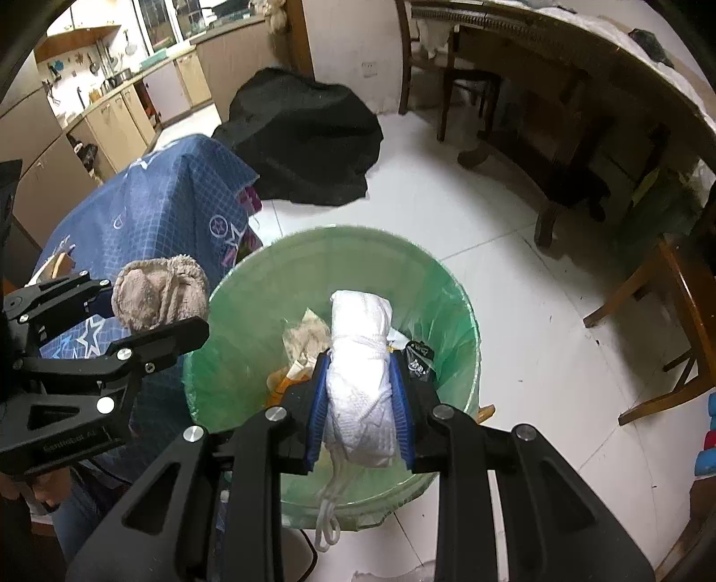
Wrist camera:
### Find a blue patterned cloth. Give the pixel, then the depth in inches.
<156, 210>, 10.9 in

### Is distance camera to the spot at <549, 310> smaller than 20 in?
No

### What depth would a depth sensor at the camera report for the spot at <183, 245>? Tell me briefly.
About 12.0 in.

